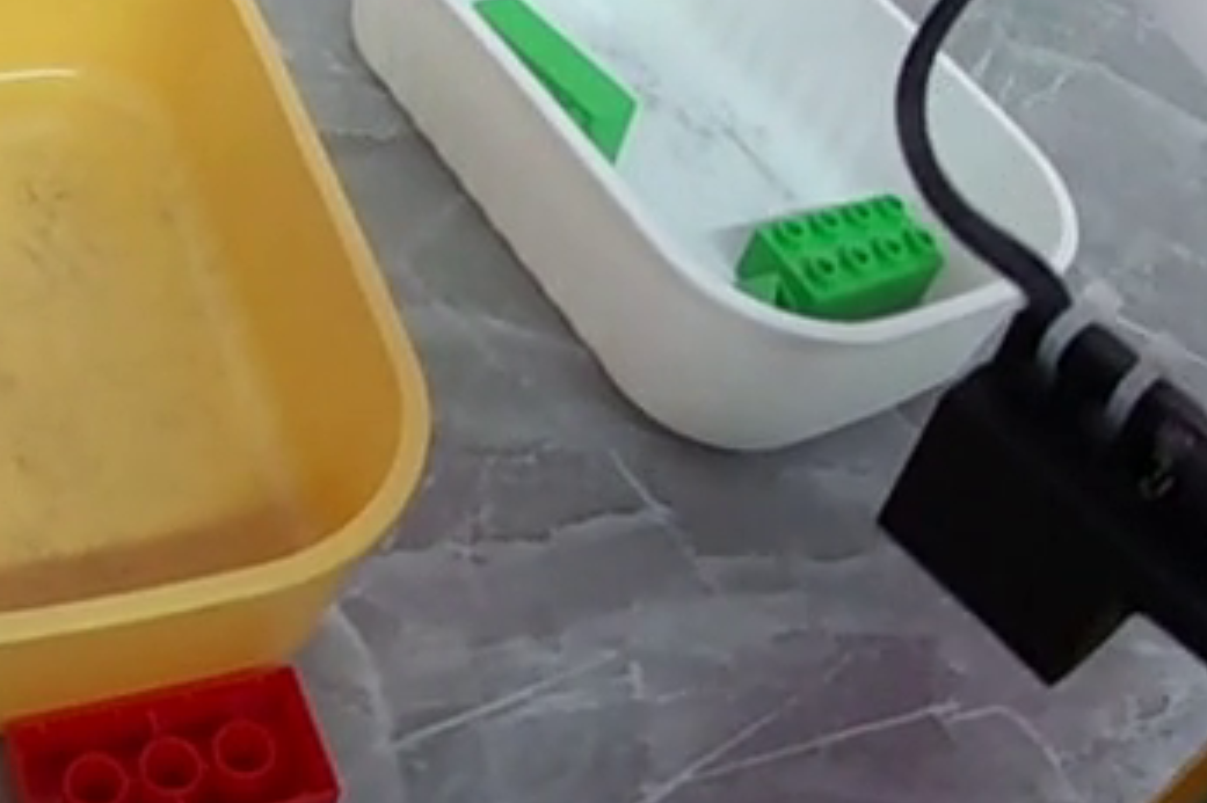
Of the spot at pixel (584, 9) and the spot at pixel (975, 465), the spot at pixel (975, 465) is higher.
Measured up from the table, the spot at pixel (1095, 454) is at 16.2 centimetres.
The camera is 29.5 centimetres above the table.
